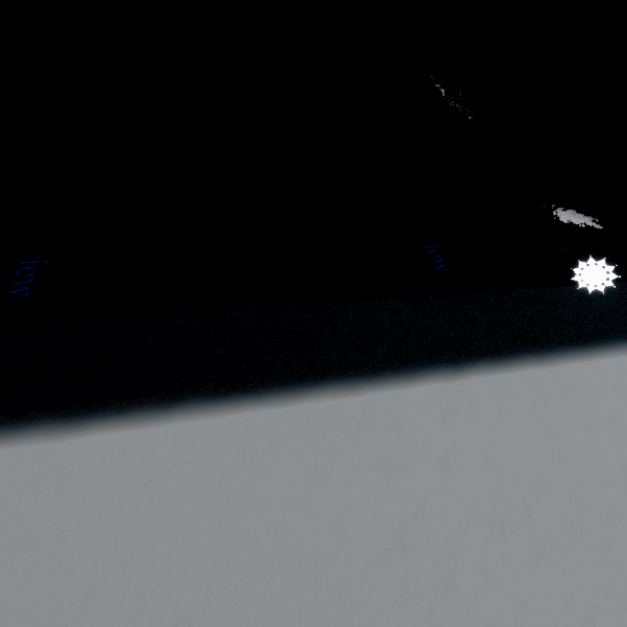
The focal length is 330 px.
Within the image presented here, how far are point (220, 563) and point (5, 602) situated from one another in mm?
692

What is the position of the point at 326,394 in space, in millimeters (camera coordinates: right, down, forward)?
(63, 423, 1701)

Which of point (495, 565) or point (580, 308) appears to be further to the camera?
point (580, 308)

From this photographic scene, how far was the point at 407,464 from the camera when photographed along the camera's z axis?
1.57 metres

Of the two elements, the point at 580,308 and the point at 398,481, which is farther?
the point at 580,308

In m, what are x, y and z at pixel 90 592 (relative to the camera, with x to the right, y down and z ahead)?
(-0.78, 0.98, 1.16)

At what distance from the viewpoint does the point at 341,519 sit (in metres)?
1.39

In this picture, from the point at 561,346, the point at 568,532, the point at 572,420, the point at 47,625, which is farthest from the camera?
the point at 561,346

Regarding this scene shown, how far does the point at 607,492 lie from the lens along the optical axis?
163cm

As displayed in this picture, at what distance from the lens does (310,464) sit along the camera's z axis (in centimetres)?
150

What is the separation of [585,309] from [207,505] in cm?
271

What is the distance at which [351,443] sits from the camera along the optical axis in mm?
1580

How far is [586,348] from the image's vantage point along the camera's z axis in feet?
7.12

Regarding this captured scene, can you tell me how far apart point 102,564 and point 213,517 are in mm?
395

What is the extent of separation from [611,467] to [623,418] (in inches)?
13.8

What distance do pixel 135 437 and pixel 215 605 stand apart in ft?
2.34

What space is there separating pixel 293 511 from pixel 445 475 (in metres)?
0.73

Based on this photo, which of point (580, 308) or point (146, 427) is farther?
point (580, 308)

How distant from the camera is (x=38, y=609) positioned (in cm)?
111

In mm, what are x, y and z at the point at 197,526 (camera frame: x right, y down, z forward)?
(-459, 846, 1310)

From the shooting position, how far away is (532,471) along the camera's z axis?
5.37ft

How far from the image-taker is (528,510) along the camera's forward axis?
1.53 m

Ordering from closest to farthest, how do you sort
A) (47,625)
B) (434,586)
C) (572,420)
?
1. (47,625)
2. (434,586)
3. (572,420)
